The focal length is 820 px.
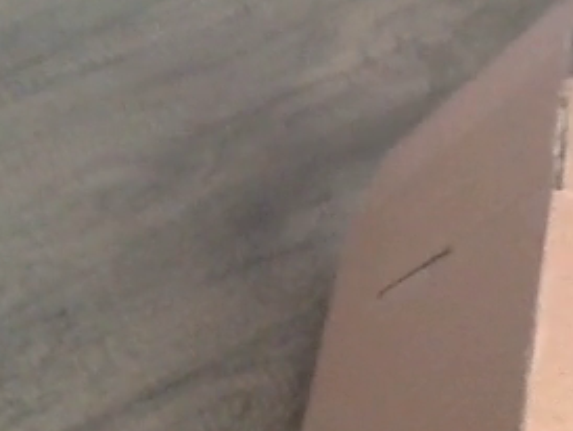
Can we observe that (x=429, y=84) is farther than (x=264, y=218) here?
Yes

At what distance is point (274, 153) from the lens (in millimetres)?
515

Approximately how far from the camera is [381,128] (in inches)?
21.36

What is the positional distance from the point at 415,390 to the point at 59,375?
204 mm

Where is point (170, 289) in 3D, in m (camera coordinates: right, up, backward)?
(-0.063, -0.041, -0.453)

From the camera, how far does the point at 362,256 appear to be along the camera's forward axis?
1.317 ft

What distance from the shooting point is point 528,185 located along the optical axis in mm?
283

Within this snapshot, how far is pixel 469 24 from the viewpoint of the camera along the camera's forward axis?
2.002ft

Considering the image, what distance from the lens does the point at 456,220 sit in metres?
0.320

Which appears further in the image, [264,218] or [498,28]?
[498,28]

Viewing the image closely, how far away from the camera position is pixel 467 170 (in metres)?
0.329

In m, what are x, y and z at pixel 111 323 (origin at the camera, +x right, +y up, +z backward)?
(-0.092, -0.058, -0.437)

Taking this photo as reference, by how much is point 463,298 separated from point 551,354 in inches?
2.09

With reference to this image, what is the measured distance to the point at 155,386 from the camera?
1.388 feet

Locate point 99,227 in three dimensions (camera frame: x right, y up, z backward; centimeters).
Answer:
(-10.4, -0.7, -46.6)

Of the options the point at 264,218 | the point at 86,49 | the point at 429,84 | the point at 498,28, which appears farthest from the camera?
the point at 498,28

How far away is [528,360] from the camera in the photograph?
0.240 m

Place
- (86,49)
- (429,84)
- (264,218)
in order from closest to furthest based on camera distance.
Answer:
(264,218)
(86,49)
(429,84)

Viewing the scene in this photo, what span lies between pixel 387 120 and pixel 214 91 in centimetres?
11.4

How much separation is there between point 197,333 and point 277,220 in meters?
0.088

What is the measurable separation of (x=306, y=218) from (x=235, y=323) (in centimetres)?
8.3

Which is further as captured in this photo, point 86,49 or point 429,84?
point 429,84

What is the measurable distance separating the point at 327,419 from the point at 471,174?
0.127 m
